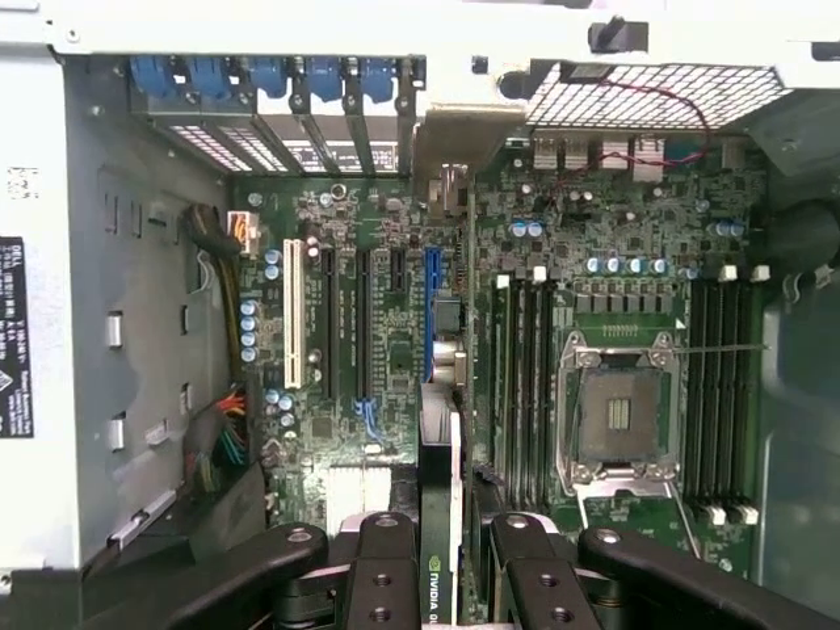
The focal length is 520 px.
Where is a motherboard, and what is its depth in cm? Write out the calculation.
Pixel: (596, 292)
Edges: (242, 360), (757, 360)
Size in the image = 757 - 242 = 515 px
Real size ≈ 31.6 cm
Distance from the camera = focal length * real size / size in the image = 520 * 31.6 / 515 = 31.9 cm
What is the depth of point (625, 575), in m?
0.092
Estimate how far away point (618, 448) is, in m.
0.319
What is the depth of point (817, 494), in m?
0.281
